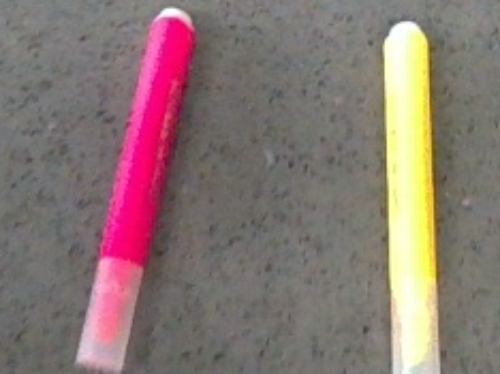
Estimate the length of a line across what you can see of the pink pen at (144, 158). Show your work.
Actual size: about 13.5 cm
Endpoints: (97, 369), (178, 8)
Size in the image = sqrt((178 - 97)^2 + (369 - 8)^2) = 370 px
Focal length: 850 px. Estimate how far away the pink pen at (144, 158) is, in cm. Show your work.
Distance = focal length * actual size / size in the image = 850 * 13.5 / 370 = 31.0 cm
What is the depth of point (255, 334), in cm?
28.6
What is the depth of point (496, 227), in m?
0.295
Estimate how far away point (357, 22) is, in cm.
32.3
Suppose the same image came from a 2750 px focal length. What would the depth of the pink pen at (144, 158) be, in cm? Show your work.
Distance = focal length * actual size / size in the image = 2750 * 13.5 / 370 = 100.3 cm
